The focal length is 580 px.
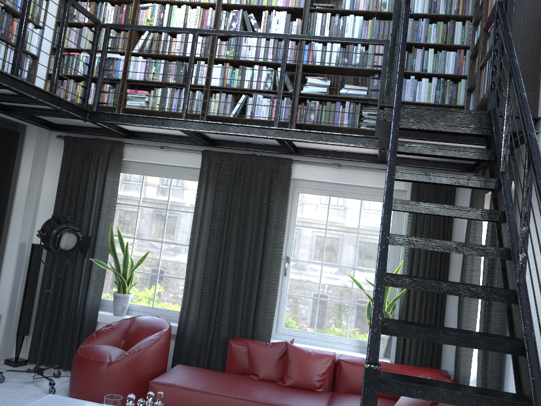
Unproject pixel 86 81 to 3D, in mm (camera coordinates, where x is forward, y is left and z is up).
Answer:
(5172, 1654, 1093)

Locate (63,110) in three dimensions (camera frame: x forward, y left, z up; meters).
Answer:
(4.83, 1.73, 0.77)

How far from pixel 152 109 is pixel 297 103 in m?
1.48

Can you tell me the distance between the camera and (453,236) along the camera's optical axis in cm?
547

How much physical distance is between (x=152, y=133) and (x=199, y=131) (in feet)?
3.86

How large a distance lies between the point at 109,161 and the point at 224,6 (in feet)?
6.56

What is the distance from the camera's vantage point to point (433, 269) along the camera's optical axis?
5403mm

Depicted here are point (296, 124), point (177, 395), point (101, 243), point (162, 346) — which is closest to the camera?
point (177, 395)

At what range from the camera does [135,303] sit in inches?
242

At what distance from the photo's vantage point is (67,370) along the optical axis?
6026 millimetres

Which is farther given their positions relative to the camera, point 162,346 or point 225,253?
point 225,253

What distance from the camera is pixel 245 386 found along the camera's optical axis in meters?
4.84

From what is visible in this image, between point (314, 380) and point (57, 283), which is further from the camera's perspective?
point (57, 283)

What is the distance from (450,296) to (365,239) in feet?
3.11

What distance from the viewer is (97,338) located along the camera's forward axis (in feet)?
18.0

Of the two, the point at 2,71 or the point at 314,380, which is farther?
the point at 314,380

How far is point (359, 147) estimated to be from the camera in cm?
477

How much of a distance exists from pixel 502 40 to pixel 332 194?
258cm

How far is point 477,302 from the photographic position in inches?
188

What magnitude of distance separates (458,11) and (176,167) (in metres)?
3.22

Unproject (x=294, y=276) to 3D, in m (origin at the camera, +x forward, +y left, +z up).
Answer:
(5.86, -0.24, -0.73)

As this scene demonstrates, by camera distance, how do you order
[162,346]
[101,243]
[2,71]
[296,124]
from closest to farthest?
1. [2,71]
2. [162,346]
3. [296,124]
4. [101,243]

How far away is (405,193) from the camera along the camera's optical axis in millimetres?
5700
